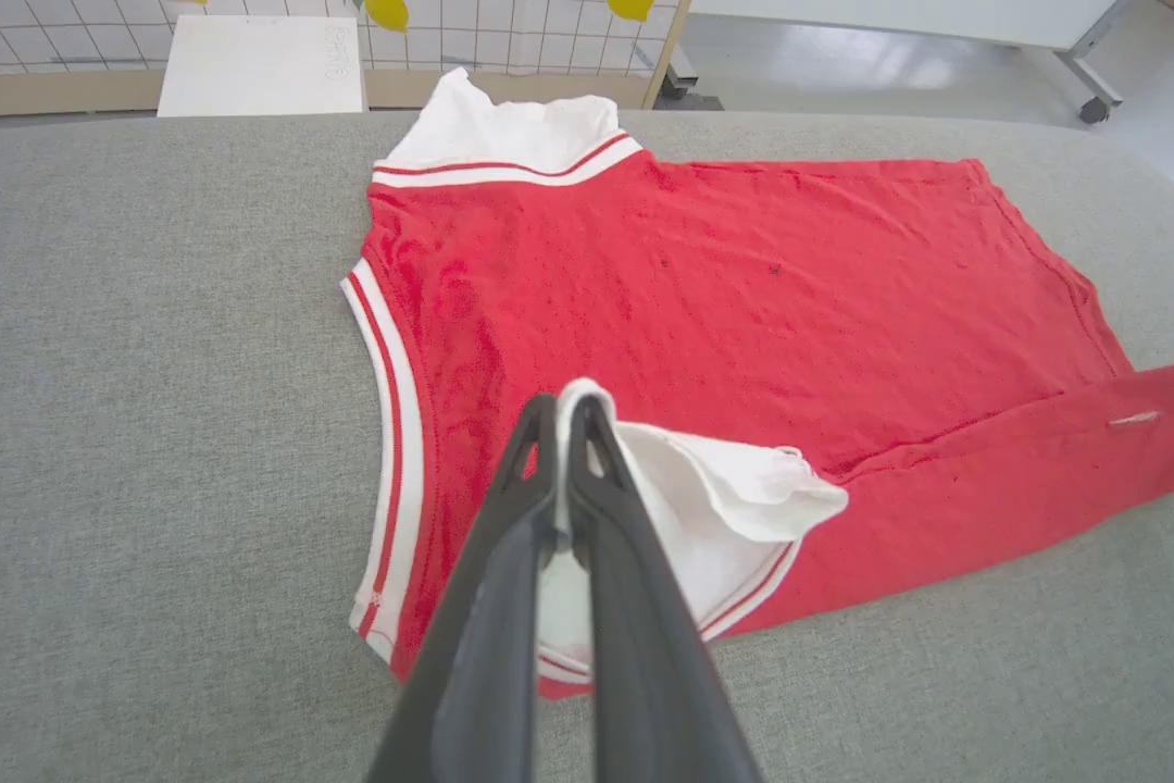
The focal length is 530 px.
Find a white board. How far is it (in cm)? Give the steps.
Pixel: (254, 63)
Edge pixels: (168, 66), (360, 62)
Size in pixels = sqrt((360 - 168)^2 + (66 - 62)^2) = 192 px
Physical size ≈ 22.3 cm
Depth = focal length * physical size / size in pixels = 530 * 22.3 / 192 = 61.6 cm
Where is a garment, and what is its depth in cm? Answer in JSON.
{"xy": [829, 308], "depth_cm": 28.3}
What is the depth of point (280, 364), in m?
0.223
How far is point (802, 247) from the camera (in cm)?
30.5
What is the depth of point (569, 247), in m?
0.275
